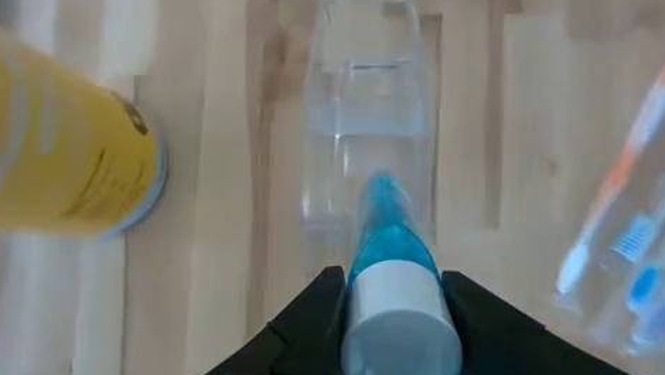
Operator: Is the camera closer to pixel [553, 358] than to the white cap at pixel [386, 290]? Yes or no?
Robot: Yes.
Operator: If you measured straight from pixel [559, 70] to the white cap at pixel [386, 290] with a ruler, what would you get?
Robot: It's about 29.7 cm.
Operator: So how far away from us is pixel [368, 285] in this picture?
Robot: About 8.9 cm.
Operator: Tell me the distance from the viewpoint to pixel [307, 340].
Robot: About 6.9 cm from the camera.
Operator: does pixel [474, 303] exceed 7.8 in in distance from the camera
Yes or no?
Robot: No.
